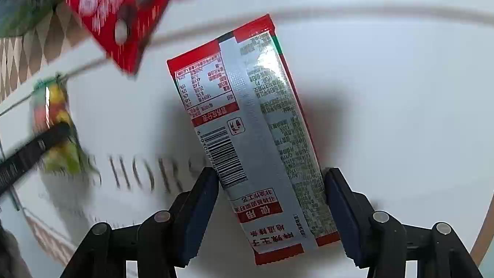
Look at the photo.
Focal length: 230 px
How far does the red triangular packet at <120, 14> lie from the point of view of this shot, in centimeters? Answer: 10.1
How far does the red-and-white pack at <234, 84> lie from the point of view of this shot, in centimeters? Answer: 9.2
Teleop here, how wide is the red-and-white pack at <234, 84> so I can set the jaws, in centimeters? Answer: 4.5
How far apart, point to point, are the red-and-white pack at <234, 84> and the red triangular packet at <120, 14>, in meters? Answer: 0.086
